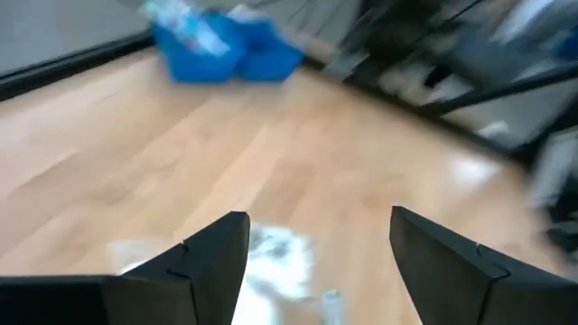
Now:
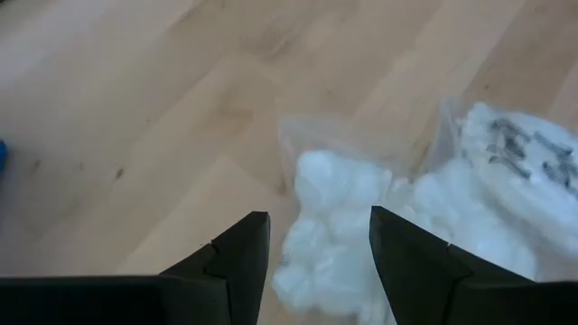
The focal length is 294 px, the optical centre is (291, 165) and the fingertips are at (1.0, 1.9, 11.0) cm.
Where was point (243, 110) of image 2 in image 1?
[81, 243]
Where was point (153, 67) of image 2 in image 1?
out of view
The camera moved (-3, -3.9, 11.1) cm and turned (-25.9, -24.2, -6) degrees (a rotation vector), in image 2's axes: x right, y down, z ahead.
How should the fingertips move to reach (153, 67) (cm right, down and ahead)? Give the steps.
Same point in image 1: out of view, so can't triangulate
Estimated depth ≈ 19.8 cm
Right of the camera = (x - centre x) · depth / focal length = (153 - 291) · 19.8 / 294 = -9.3 cm
Down from the camera = (y - centre y) · depth / focal length = (67 - 165) · 19.8 / 294 = -6.6 cm
From the fingertips = (right, down, depth) - fingertips = (-9.3, -6.6, 19.8) - (1.0, 1.9, 11.0) = (-10.3, -8.5, 8.8) cm
Between the fingers? no
